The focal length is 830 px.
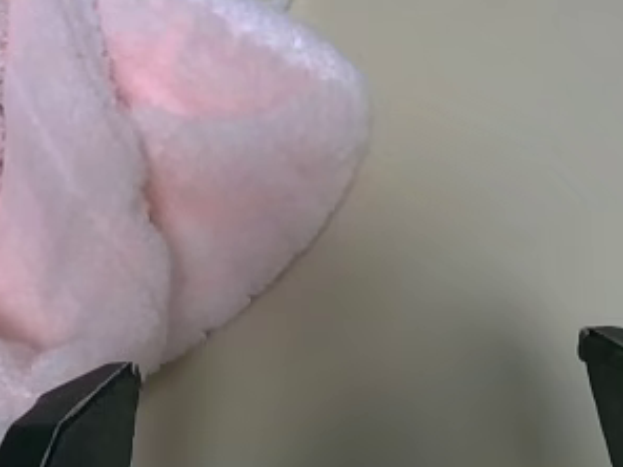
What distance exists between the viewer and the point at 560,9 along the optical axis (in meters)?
0.241

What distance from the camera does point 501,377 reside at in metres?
0.182

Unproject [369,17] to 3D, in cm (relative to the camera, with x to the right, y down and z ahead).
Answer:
(1.6, -6.1, 24.5)

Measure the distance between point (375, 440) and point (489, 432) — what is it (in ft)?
0.079

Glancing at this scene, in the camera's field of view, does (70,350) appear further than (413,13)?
No

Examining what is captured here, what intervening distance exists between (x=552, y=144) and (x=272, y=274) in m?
0.080

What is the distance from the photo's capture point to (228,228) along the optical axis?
0.614 ft

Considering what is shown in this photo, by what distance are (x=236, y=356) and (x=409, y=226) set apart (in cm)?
5.3

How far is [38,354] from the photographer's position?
0.162m

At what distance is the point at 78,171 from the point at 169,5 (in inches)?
1.78

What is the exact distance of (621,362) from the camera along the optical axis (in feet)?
0.372

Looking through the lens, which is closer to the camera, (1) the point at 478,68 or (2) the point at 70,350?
(2) the point at 70,350

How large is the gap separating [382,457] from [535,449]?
32 mm

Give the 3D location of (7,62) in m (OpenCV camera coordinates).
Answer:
(-0.063, -0.035, 0.170)

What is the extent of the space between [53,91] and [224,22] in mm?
41

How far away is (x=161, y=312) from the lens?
16.6 cm

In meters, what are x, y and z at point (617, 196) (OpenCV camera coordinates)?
(0.073, -0.008, 0.206)

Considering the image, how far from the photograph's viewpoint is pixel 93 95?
172 mm

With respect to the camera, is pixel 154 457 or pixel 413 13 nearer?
pixel 154 457

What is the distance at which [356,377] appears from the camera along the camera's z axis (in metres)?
0.184

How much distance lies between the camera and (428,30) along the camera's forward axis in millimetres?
241
